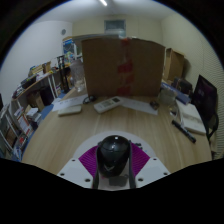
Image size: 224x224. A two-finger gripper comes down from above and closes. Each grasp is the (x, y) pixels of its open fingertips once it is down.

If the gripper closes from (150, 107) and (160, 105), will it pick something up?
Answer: Yes

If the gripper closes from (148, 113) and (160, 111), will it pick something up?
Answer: No

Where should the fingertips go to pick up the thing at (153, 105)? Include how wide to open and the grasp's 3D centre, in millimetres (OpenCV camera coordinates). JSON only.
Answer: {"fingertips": [[147, 106], [161, 104]], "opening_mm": 90, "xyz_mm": [211, -33, 395]}

